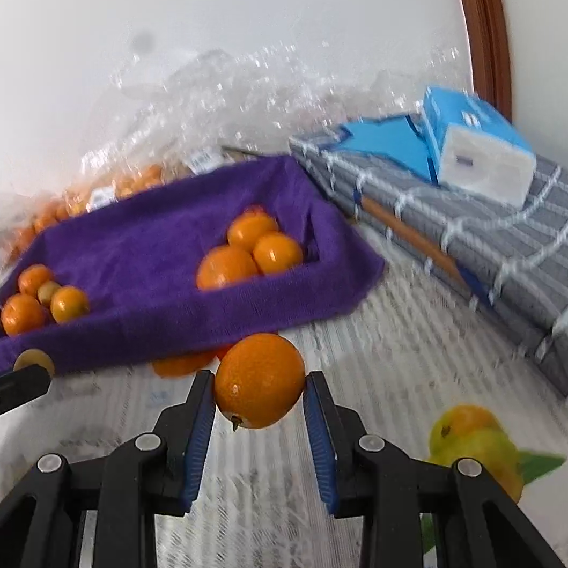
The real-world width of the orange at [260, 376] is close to 34 millimetres.
